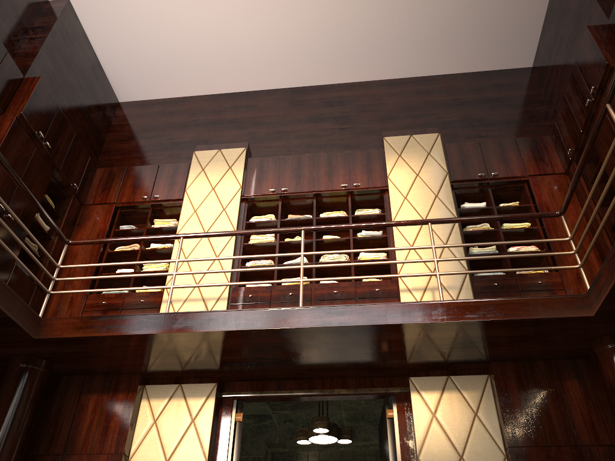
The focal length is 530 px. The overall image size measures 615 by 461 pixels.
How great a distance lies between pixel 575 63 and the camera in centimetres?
482

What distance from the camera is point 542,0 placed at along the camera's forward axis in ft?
19.9

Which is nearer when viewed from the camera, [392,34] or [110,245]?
[110,245]

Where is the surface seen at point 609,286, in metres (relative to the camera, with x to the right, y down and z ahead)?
(1.80, 0.33, 3.17)

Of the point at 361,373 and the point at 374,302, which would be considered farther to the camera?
the point at 374,302

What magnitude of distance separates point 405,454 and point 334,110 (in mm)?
4208

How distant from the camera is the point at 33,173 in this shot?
490 cm

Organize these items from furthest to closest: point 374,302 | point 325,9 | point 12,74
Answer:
point 325,9 → point 12,74 → point 374,302

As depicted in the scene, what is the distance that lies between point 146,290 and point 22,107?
1.98 meters

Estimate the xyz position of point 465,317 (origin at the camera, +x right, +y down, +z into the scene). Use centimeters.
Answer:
(104, 57, 350)

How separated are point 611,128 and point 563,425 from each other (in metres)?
2.36

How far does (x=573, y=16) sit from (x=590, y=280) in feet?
9.15

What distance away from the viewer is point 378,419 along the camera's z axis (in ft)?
17.3

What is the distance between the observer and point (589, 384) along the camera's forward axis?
3776mm

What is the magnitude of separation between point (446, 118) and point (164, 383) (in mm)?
4315

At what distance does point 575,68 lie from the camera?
15.8ft

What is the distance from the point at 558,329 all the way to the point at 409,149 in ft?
8.45

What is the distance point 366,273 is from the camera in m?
5.09

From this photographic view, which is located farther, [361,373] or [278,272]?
[278,272]

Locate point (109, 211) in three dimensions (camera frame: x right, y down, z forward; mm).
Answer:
(-2076, -198, 5571)

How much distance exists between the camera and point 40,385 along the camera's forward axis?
3.98 meters

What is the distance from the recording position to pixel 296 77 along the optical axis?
22.7 ft

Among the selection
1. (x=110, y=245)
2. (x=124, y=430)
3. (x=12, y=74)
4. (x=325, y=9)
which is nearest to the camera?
(x=124, y=430)
